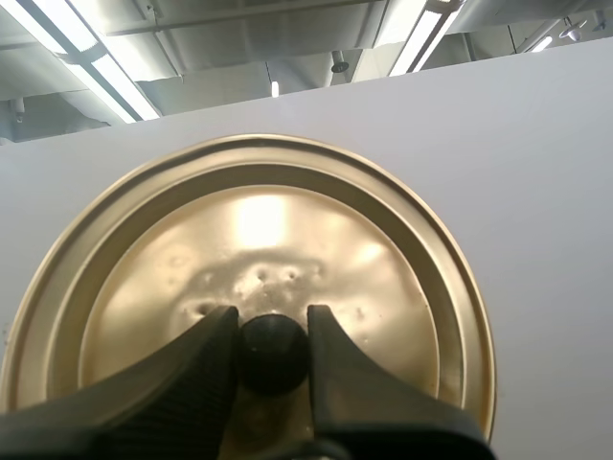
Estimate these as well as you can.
distance camera pixel (x=103, y=30) Roughly 2.02 metres.
Which is closer to where the photo was taken from, pixel (x=178, y=70) or pixel (x=106, y=39)? It's pixel (x=106, y=39).
I want to know how far pixel (x=503, y=390) is from the camera. That's 0.38 metres.
Relative to the camera, is pixel (x=38, y=158) farther off than pixel (x=63, y=22)? True or false? false
How much distance separates the camera from pixel (x=392, y=27)? I'd say 2.18 metres.
